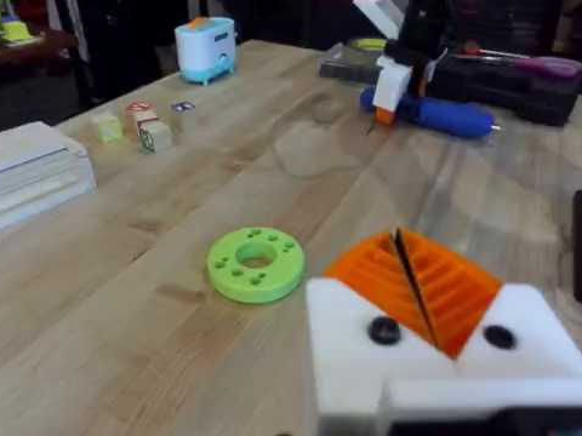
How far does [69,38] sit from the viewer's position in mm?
1438

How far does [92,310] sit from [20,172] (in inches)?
8.34

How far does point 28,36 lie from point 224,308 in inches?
56.35

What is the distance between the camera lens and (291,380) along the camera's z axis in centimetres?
32.3

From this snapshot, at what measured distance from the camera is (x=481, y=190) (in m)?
0.541

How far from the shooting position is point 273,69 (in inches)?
35.25

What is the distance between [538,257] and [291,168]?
0.980 feet

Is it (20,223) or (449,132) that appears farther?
(449,132)

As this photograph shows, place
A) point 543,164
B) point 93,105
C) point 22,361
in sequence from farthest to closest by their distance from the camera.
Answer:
point 93,105 > point 543,164 > point 22,361

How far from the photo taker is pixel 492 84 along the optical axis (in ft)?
2.371

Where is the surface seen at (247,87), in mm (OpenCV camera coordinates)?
(-79, -238, 809)

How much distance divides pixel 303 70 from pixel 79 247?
0.607 m

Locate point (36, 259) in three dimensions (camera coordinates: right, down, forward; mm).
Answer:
(-244, 40, 423)

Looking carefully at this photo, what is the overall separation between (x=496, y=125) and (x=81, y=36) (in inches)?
99.19

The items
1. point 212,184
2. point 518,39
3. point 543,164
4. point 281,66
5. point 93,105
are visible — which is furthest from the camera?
point 93,105

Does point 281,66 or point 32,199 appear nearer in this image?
point 32,199

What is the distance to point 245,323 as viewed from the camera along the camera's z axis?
36.5 centimetres

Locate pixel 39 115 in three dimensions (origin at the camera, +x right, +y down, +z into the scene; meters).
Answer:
(-1.604, -0.653, 2.813)

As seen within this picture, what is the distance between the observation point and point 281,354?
1.122 ft

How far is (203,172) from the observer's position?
1.840ft

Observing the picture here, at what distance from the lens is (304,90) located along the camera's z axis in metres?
0.804

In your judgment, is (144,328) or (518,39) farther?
(518,39)

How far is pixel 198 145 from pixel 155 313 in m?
0.307
